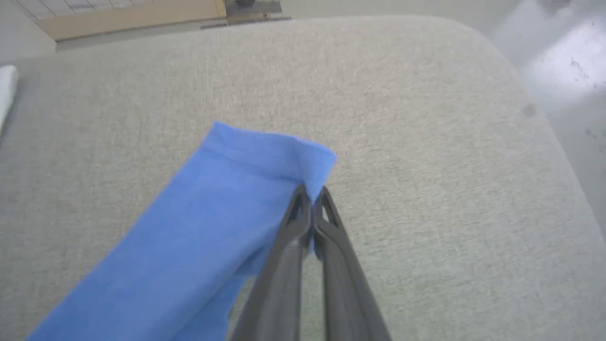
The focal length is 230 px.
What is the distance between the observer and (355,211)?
0.143 meters

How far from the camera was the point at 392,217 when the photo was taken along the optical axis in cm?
14.4

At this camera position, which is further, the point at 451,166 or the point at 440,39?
the point at 440,39

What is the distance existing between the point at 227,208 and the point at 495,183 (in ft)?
0.600

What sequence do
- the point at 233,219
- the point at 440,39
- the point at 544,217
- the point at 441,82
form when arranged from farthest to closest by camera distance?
the point at 440,39 > the point at 441,82 > the point at 544,217 > the point at 233,219

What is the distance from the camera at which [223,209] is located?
0.140 meters

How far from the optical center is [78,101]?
160 mm

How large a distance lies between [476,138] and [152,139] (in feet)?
0.754

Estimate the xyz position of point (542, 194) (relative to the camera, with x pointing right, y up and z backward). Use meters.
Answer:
(0.175, -0.017, -0.164)

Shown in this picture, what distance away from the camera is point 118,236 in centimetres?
12.8

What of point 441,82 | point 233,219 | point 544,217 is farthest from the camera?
point 441,82

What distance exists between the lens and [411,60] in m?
0.198

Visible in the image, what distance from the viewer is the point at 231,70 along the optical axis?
180 mm

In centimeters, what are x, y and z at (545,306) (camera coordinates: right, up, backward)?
(15.0, -8.4, -13.6)

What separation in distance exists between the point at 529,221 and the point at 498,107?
0.093 meters

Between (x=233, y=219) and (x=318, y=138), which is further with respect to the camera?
(x=318, y=138)

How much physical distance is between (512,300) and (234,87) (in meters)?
0.229

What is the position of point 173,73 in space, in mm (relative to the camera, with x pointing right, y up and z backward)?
(-99, 74, -176)

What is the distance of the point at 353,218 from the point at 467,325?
0.283 ft

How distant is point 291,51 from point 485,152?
0.554 ft

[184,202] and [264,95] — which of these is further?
[264,95]

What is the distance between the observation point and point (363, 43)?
204mm

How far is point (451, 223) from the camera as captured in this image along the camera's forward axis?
5.78 inches
